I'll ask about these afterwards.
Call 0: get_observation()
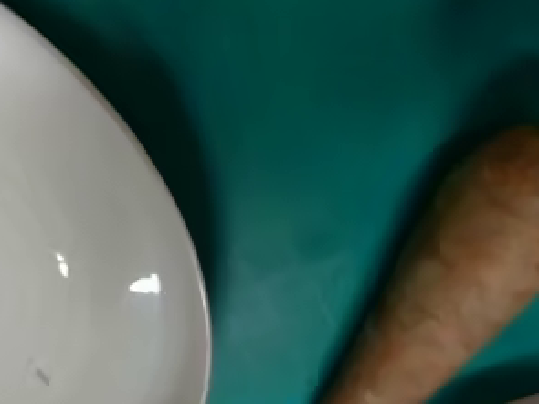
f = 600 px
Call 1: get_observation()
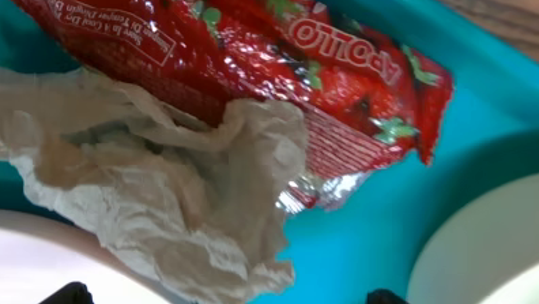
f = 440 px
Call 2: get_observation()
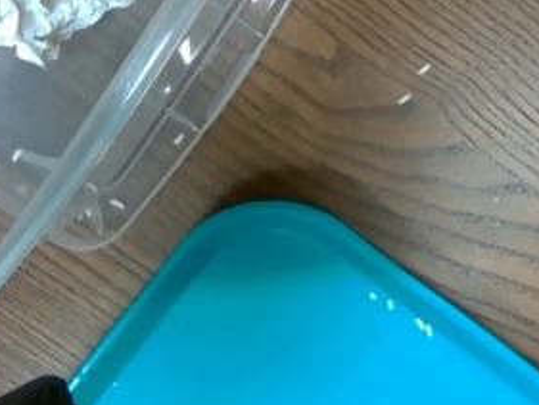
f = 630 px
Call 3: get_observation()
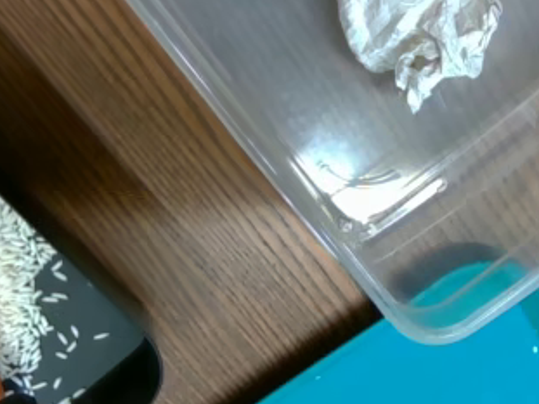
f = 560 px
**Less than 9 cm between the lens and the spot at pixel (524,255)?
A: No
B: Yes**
A

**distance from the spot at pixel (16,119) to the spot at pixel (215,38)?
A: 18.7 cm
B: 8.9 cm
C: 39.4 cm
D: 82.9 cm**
B

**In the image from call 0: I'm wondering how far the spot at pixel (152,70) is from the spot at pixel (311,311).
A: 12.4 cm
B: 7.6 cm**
B

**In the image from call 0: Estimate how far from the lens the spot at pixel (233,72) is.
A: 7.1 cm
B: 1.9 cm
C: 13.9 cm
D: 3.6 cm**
C

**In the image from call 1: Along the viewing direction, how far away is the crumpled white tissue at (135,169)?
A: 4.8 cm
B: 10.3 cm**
B

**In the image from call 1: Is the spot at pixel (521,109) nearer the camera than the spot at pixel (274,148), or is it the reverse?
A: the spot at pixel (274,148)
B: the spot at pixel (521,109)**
A

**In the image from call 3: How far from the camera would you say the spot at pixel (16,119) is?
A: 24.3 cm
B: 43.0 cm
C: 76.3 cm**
A

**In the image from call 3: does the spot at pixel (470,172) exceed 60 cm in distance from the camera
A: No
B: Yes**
A

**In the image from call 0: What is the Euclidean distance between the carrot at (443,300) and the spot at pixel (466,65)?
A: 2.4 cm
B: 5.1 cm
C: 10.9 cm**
B

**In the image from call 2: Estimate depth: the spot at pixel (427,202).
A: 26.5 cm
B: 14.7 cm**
A

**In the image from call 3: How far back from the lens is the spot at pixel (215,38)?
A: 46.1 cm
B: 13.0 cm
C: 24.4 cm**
C

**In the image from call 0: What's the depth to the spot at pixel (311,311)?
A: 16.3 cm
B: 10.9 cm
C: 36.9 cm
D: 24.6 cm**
A

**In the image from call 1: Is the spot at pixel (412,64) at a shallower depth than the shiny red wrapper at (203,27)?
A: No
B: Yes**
A

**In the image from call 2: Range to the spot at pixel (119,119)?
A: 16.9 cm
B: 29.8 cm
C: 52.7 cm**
A

